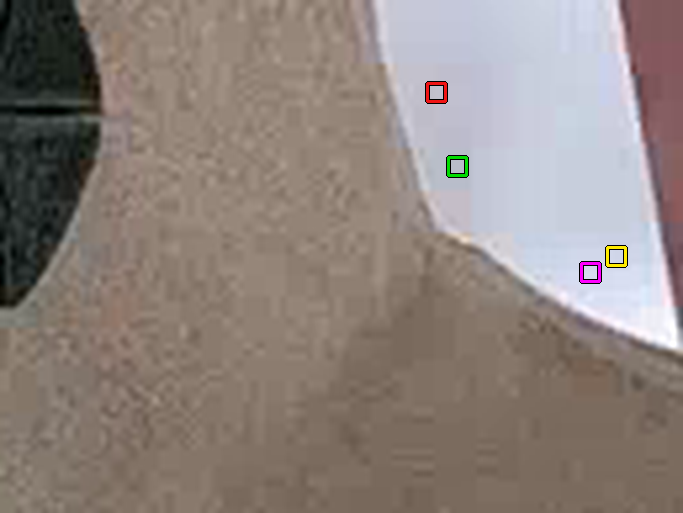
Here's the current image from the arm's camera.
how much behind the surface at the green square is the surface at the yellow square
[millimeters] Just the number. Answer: 127
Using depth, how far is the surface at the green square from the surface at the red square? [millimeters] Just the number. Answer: 30
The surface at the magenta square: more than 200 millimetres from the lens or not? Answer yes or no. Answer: Yes.
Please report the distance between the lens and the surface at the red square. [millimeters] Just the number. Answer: 371
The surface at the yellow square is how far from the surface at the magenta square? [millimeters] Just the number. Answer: 30
